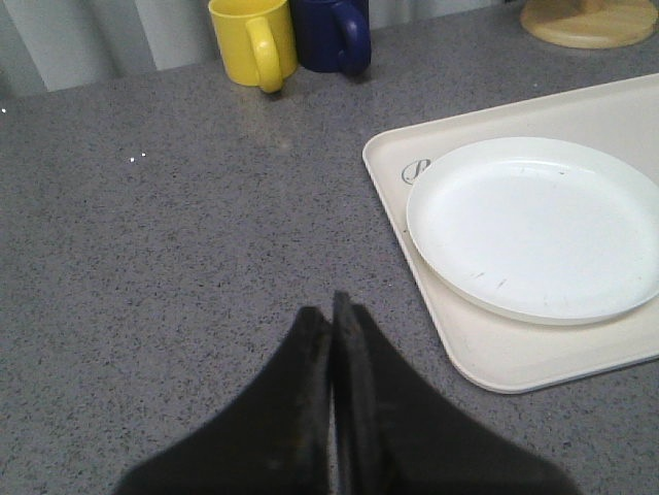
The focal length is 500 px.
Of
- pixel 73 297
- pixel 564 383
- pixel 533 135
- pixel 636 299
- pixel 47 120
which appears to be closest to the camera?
pixel 564 383

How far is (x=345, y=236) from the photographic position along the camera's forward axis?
399 millimetres

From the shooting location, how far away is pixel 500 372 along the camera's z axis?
30.3cm

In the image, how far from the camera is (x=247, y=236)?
410 millimetres

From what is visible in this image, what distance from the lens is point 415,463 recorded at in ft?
0.20

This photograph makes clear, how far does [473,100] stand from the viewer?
52.1 centimetres

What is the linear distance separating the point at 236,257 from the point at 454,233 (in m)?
0.17

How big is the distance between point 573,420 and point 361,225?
197 mm

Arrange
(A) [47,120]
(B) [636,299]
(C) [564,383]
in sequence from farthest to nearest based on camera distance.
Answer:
1. (A) [47,120]
2. (B) [636,299]
3. (C) [564,383]

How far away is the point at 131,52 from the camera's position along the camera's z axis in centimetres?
63.7

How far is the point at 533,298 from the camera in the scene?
33.6 centimetres

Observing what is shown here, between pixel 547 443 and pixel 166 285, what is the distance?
27.3 centimetres

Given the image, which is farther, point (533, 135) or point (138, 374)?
point (533, 135)

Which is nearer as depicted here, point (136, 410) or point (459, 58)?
point (136, 410)

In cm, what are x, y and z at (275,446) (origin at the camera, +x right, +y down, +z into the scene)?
(-0.7, 2.8, 6.4)

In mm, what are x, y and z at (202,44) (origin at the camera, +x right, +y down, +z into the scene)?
(-161, -225, 638)

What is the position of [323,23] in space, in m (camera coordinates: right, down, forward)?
(-0.007, -0.216, 0.546)

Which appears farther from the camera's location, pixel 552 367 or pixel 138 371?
pixel 138 371

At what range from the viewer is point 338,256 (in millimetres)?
385

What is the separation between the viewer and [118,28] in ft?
2.02

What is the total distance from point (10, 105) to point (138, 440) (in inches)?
19.52

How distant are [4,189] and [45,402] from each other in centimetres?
26.1

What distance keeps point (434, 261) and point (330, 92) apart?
27.3cm
